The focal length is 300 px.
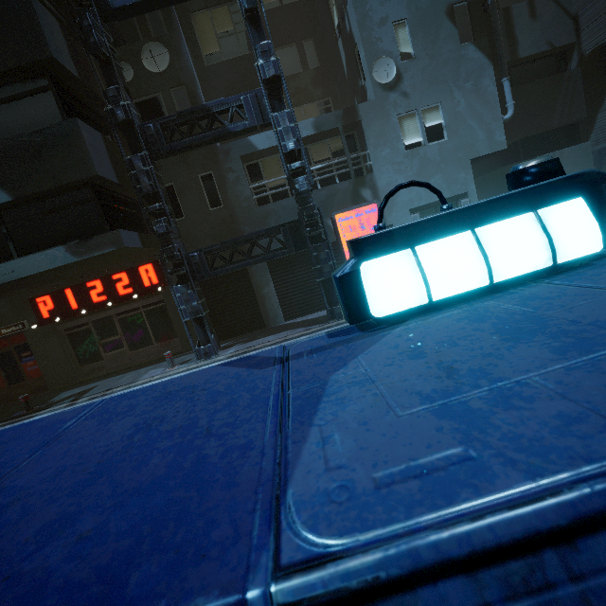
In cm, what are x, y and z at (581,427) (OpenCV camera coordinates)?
(48, 21, 52)

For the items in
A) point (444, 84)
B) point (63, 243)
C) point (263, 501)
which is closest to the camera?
point (263, 501)

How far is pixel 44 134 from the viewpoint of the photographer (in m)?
8.02

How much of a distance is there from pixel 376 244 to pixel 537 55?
59.1 ft

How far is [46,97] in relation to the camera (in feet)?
26.9

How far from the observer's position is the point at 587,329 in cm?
83

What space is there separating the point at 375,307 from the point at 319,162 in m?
12.3

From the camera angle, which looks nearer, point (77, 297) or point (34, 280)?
point (34, 280)

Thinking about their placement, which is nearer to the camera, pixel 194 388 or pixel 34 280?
pixel 194 388

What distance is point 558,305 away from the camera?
105 centimetres

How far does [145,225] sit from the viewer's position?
1123 cm

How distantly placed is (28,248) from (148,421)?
10.8 meters

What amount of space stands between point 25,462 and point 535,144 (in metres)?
18.5

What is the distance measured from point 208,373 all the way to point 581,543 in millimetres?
1356

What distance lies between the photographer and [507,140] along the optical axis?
42.7 ft

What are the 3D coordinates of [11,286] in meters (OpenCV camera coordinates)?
(-10.04, -0.57, 10.45)

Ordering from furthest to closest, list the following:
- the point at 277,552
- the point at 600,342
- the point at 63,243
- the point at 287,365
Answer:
the point at 63,243 > the point at 287,365 > the point at 600,342 > the point at 277,552

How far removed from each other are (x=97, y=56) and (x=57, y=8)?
2.69m

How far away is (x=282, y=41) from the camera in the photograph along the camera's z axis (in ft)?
48.2

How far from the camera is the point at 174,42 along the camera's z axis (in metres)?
10.5

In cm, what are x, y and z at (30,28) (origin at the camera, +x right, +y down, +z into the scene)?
(-688, -693, 766)

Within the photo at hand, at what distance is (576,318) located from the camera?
36.0 inches

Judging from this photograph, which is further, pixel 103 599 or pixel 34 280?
pixel 34 280
